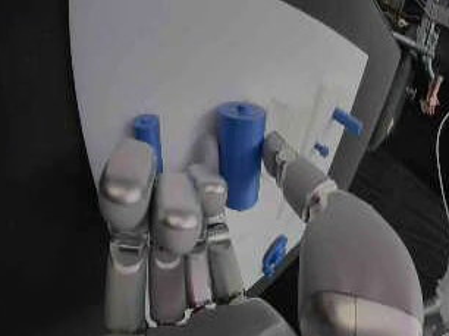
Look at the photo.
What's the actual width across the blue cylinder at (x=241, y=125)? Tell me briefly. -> The blue cylinder at (x=241, y=125): about 0.029 meters.
